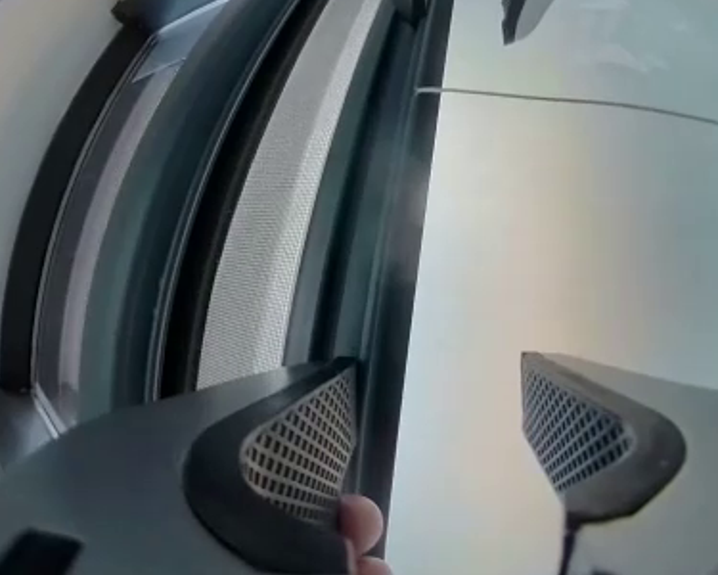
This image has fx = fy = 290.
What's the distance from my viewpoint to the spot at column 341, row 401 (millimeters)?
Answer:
86 millimetres
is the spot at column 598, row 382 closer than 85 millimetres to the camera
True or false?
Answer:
true
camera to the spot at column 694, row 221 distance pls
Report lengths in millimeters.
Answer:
103 millimetres
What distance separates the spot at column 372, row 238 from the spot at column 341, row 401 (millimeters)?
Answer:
53 millimetres
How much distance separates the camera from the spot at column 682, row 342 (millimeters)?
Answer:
105 millimetres
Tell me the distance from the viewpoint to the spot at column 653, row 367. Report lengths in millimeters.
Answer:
118 millimetres
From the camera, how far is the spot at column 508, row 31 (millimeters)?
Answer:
105 millimetres
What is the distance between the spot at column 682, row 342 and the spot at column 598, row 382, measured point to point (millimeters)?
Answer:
138 millimetres
